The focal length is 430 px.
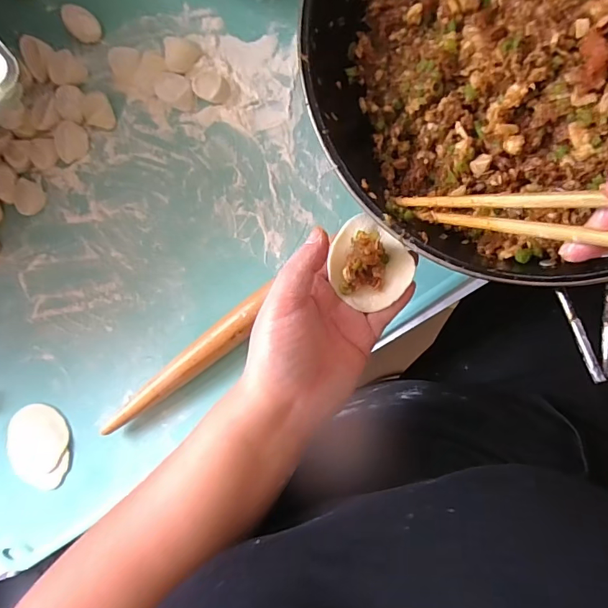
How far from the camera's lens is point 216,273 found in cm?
39.8

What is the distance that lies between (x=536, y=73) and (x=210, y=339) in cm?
30.4

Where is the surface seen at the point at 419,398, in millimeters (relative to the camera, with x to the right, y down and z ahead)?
(97, 78, 343)

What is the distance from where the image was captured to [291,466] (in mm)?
255

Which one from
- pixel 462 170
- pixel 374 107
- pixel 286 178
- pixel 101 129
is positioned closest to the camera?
pixel 462 170

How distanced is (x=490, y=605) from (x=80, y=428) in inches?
15.54

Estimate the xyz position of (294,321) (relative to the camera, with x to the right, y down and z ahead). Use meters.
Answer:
(-0.004, 0.011, 0.244)

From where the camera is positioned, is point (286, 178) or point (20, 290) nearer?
point (286, 178)

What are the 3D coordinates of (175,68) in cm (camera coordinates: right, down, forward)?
(-10.6, -19.9, 40.0)

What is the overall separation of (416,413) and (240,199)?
0.774ft

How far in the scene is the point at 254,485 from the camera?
0.809ft

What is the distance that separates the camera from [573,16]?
0.258 meters

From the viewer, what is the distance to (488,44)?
0.281 metres

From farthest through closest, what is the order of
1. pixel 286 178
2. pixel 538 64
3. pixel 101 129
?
pixel 101 129
pixel 286 178
pixel 538 64

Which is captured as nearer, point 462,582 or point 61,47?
point 462,582

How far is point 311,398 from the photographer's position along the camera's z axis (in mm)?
251

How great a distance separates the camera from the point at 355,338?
286 millimetres

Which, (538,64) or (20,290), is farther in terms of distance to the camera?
(20,290)

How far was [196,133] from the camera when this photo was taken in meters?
0.406

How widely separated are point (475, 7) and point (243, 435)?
306 millimetres

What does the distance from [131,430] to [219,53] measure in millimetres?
345

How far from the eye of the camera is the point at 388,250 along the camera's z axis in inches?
11.44

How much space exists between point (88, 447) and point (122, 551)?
0.216 metres
